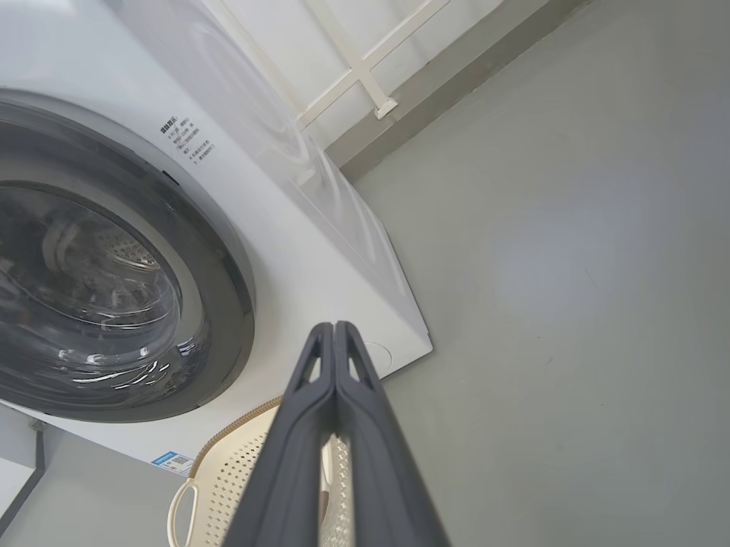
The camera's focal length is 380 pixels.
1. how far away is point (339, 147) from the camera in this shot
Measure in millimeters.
Around 1130 mm.
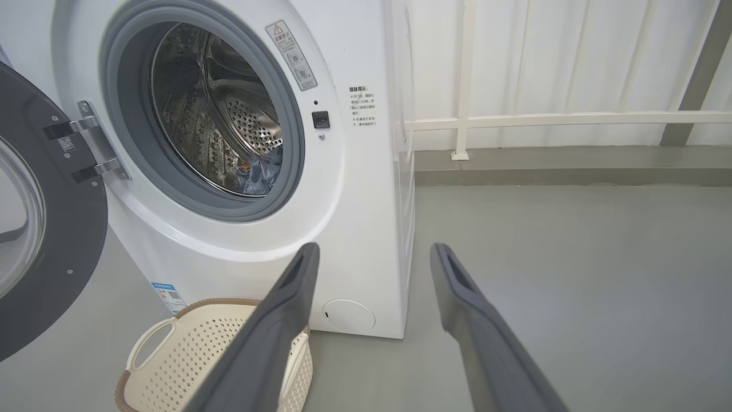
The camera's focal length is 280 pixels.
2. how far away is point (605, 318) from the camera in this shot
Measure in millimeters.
Around 541 mm.
